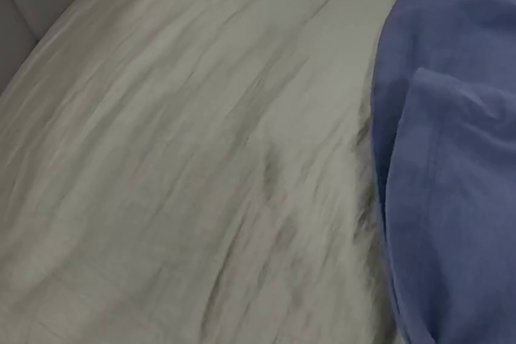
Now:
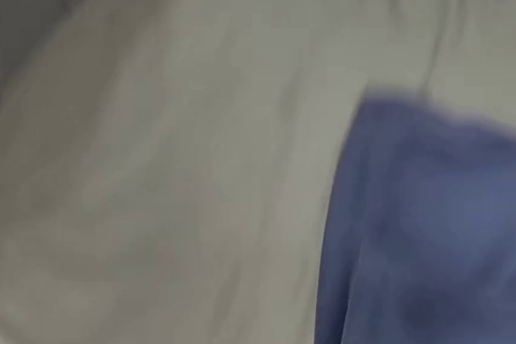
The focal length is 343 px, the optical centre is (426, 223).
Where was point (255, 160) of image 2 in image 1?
[191, 243]
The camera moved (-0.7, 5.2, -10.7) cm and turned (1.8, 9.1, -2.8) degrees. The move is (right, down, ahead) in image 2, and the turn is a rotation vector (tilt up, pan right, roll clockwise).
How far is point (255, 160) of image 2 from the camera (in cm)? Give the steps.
Match in image 1: (191, 243)
Lens distortion: too large to triangulate
Estimated depth ≈ 22.2 cm
